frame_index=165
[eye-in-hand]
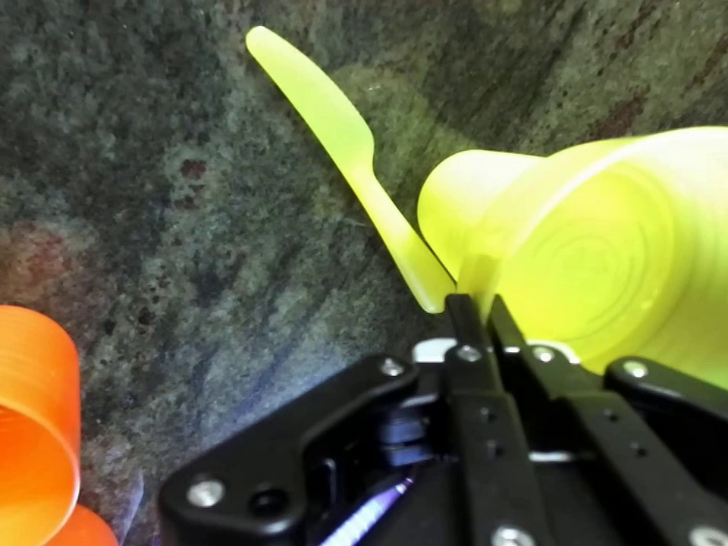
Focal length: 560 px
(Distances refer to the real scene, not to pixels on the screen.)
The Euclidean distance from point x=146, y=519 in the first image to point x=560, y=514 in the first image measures 60mm.
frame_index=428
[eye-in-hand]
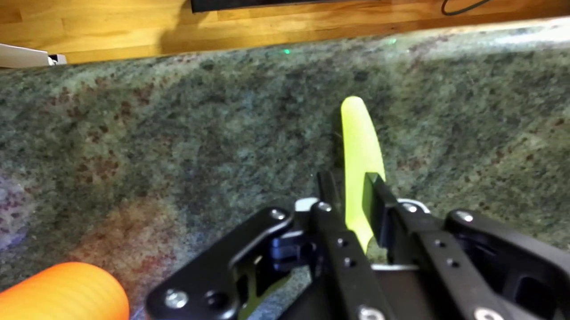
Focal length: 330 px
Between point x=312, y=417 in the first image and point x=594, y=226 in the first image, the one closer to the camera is point x=312, y=417 in the first image.
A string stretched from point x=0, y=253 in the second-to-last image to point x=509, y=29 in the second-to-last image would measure 251mm.
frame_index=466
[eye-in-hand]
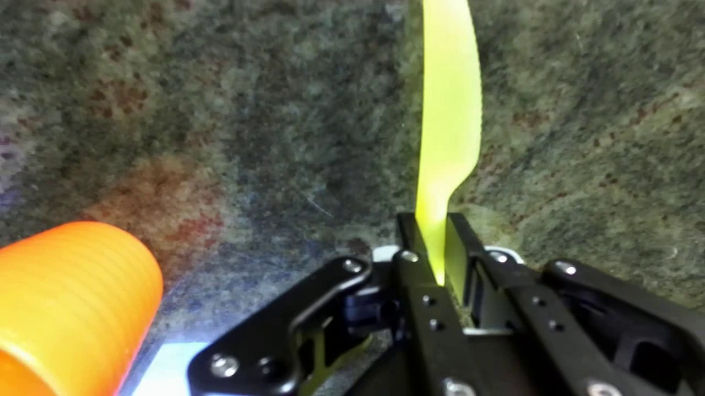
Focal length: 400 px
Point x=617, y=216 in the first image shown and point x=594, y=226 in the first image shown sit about 9mm from each other.
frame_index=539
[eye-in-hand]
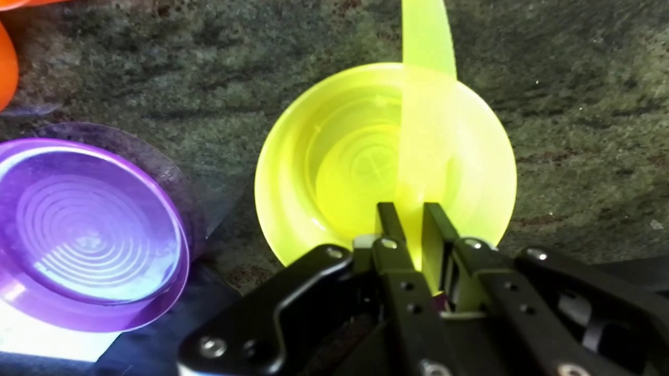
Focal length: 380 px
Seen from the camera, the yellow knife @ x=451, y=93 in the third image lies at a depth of 149mm.
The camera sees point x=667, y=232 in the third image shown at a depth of 195mm.
